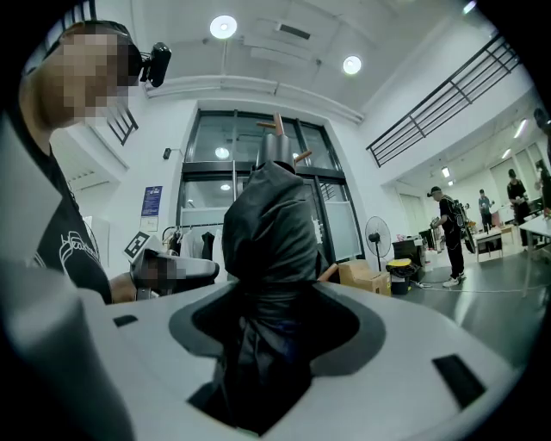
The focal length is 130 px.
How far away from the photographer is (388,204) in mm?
2765

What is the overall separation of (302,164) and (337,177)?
84.7 centimetres

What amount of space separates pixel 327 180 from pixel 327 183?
6.1 cm

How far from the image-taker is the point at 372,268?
2.224 meters

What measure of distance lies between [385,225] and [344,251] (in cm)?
96.2

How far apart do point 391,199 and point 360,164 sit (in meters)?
1.346

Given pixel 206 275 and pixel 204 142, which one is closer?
pixel 206 275

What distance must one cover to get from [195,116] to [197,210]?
2183mm

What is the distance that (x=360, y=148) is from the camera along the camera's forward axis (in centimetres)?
303.8

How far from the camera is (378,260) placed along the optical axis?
1972 millimetres

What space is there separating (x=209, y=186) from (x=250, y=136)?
145.4 cm

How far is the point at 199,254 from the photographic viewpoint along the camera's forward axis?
1.466m

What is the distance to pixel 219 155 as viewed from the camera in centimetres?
222.2

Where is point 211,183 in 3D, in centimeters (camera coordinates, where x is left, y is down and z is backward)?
(109.2, -59.8, -203.7)

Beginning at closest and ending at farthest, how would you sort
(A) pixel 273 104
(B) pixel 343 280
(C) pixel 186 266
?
(C) pixel 186 266 → (B) pixel 343 280 → (A) pixel 273 104

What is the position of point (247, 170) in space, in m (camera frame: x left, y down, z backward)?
(0.488, -0.834, -2.147)

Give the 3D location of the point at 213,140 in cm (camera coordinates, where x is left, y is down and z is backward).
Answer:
(126.1, -158.3, -228.3)

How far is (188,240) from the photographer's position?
1277mm

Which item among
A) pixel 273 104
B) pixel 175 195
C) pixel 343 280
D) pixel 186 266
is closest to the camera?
pixel 186 266

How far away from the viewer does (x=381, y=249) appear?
2.003 meters

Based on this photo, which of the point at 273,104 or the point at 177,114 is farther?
the point at 273,104

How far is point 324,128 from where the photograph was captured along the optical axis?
3230 millimetres

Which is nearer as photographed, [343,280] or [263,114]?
[343,280]
